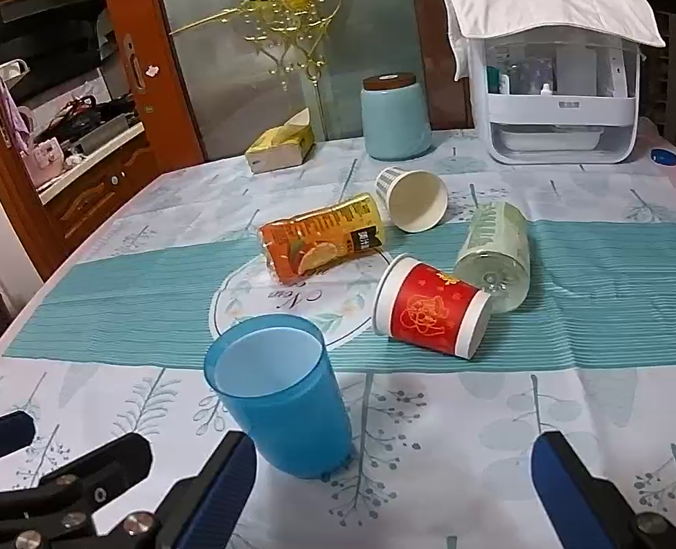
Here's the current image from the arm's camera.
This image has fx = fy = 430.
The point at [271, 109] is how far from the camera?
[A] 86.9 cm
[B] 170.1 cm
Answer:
[A]
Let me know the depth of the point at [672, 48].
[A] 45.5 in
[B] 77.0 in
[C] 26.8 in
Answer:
[B]
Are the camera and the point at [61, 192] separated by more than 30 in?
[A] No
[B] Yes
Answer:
[B]
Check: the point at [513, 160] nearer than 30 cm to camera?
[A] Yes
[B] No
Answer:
[B]
